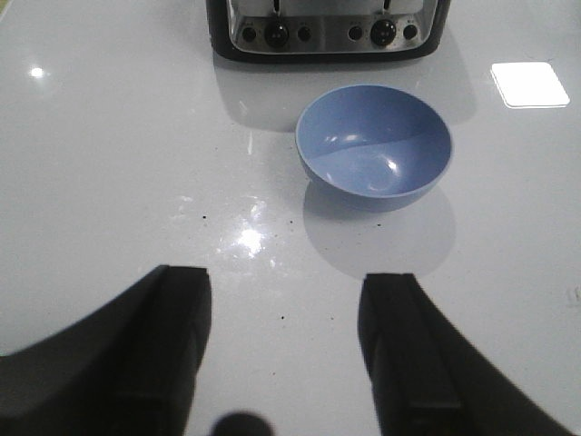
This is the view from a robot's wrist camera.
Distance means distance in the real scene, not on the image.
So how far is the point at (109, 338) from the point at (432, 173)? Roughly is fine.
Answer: Around 13 in
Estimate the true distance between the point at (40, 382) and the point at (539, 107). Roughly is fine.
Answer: Around 21 in
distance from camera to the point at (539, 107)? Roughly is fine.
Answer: Around 19 in
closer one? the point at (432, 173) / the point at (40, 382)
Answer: The point at (40, 382)
